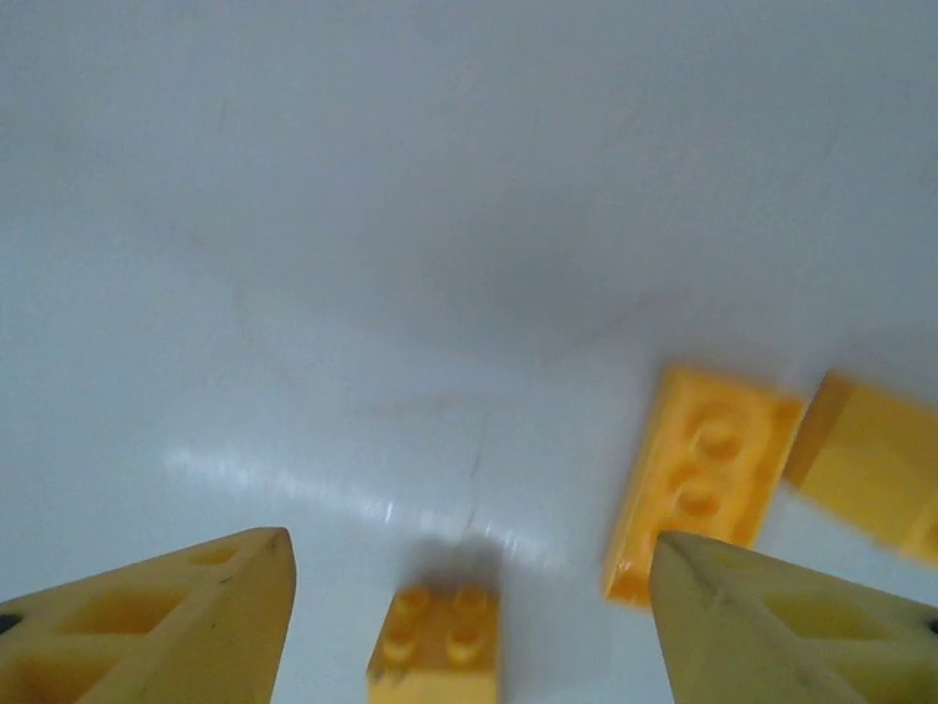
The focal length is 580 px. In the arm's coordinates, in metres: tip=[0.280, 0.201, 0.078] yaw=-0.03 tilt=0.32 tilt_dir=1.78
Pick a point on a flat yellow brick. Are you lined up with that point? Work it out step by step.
Flat yellow brick: at (704, 475)
Where the gripper would land: (491, 438)
Offset right in the image ≈ 0.053 m
Offset up in the image ≈ -0.004 m
Image right, in the arm's axes = (cos(yaw), sin(yaw)) = (cos(-0.03), sin(-0.03)) = (1.000, -0.030)
Image up, in the arm's axes = (-sin(yaw), cos(yaw)) = (0.030, 1.000)
Move = offset right * image right + offset up * image up = 0.053 * (1.000, -0.030) + (-0.004) * (0.030, 1.000) = (0.053, -0.006) m
Goal = tip + move = (0.280, 0.201) + (0.053, -0.006) = (0.333, 0.195) m
Length of the move = sqrt(0.053^2 + (-0.006)^2) = 0.053 m
Lined up (within 0.02 m)? 0.053 >= 0.02, so no
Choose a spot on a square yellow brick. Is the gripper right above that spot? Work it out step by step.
Square yellow brick: at (436, 654)
Where the gripper would land: (491, 438)
Offset right in the image ≈ -0.013 m
Offset up in the image ≈ -0.047 m
Image right, in the arm's axes = (cos(yaw), sin(yaw)) = (cos(-0.03), sin(-0.03)) = (1.000, -0.030)
Image up, in the arm's axes = (-sin(yaw), cos(yaw)) = (0.030, 1.000)
Move = offset right * image right + offset up * image up = -0.013 * (1.000, -0.030) + (-0.047) * (0.030, 1.000) = (-0.014, -0.047) m
Goal = tip + move = (0.280, 0.201) + (-0.014, -0.047) = (0.266, 0.154) m
Length of the move = sqrt((-0.014)^2 + (-0.047)^2) = 0.049 m
Lined up (within 0.02 m)? 0.049 >= 0.02, so no
